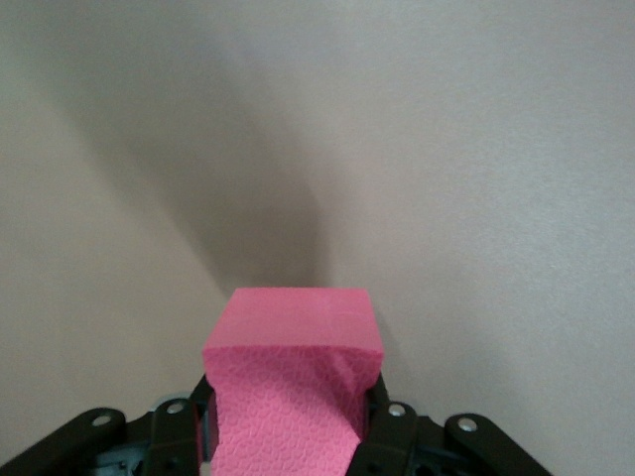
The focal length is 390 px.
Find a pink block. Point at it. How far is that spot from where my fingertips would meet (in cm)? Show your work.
Where the fingertips would meet: pixel (296, 387), depth ~ 16.4 cm
Pink block: pixel (294, 354), depth ~ 12.7 cm
Forward = object depth - fingertip depth = 12.7 - 16.4 = -3.7 cm
Right of the fingertips ~ 0.2 cm
Down from the fingertips ~ -2.5 cm
Distance = sqrt(forward**2 + right**2 + down**2) = sqrt((-3.7)**2 + 0.2**2 + (-2.5)**2) = 4.5 cm
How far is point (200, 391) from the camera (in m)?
0.13
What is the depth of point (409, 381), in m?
0.25
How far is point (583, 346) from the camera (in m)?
0.22
